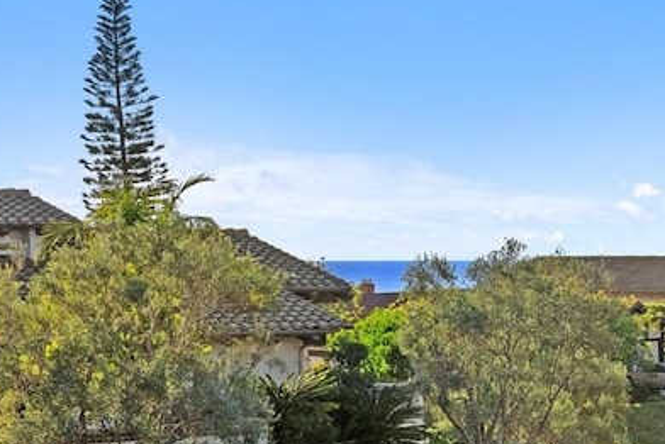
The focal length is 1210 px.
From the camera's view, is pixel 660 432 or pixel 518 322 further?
pixel 660 432

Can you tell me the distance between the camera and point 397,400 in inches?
778

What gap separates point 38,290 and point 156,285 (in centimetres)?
126

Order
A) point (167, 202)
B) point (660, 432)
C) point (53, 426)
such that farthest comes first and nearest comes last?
1. point (660, 432)
2. point (167, 202)
3. point (53, 426)

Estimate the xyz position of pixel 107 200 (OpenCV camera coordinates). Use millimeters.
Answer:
(-3387, -320, 18562)

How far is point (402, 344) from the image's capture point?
69.6ft

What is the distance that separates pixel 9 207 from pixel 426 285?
8.68 metres

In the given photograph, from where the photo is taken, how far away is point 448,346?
67.9ft

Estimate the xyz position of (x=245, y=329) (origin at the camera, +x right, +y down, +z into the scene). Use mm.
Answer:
(-1013, 1253, 14195)

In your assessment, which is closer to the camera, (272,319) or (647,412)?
(272,319)

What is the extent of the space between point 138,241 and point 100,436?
2.25m

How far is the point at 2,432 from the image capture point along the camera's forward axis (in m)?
12.4

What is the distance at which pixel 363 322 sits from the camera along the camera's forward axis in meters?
25.8

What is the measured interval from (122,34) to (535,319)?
24571 mm

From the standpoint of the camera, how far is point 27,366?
12.5m

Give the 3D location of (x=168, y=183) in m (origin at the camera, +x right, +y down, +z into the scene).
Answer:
(-2.69, -0.63, 20.18)

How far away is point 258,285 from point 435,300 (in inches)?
327

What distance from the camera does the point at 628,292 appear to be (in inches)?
2896

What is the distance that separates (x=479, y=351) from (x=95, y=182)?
23806mm

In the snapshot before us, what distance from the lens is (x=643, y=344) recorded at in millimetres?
39068

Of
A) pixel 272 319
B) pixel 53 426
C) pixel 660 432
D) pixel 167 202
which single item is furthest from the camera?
pixel 660 432

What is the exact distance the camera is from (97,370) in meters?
12.2

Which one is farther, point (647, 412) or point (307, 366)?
point (647, 412)
